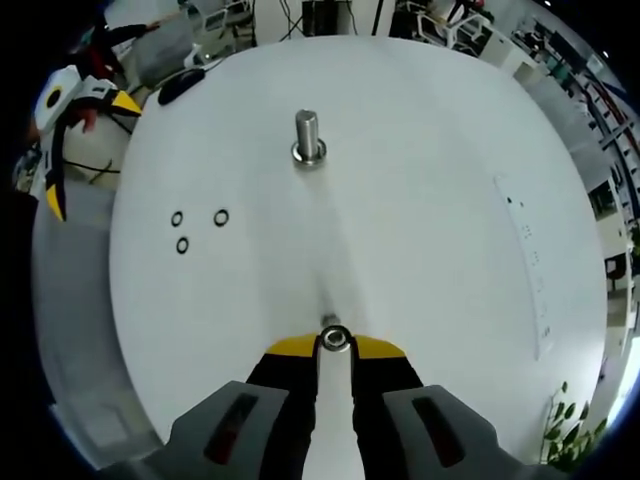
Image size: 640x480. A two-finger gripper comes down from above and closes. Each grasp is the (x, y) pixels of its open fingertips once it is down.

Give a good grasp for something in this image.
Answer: [[285, 141], [329, 137]]

